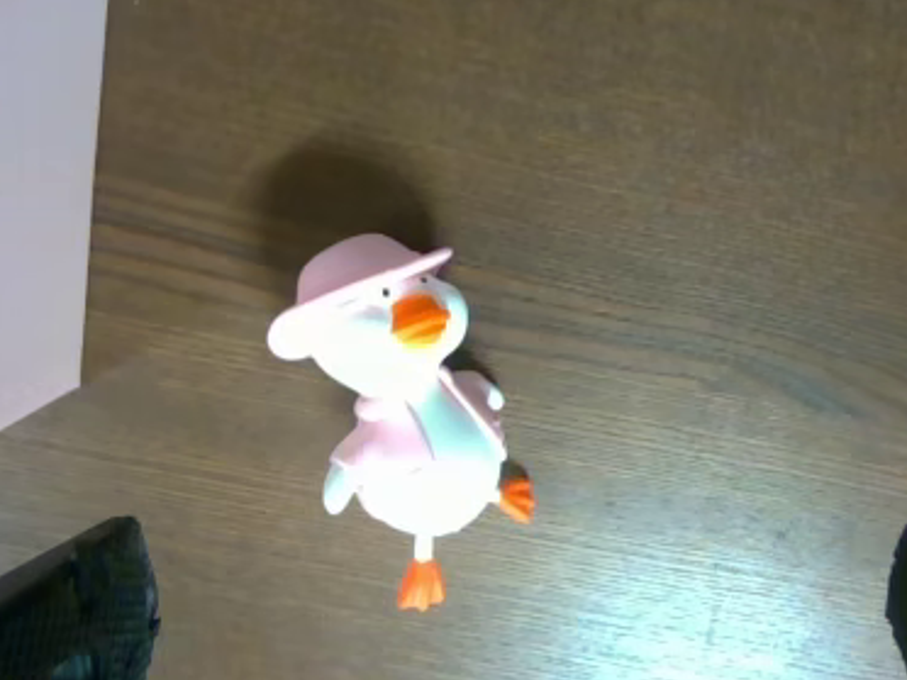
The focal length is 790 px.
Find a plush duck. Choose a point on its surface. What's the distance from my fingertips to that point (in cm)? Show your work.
Where the fingertips would meet: at (530, 562), depth ≈ 9.5 cm
Plush duck: at (374, 322), depth ≈ 24.9 cm
Ahead = object depth - fingertip depth = 24.9 - 9.5 = 15.4 cm
Right of the fingertips ≈ -4.9 cm
Down from the fingertips ≈ -1.9 cm
Straight-line distance = √(ahead² + right² + down²) = √(15.4² + (-4.9)² + (-1.9)²) = 16.3 cm
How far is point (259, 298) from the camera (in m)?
0.294
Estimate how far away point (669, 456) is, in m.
0.315
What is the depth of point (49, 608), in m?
0.074
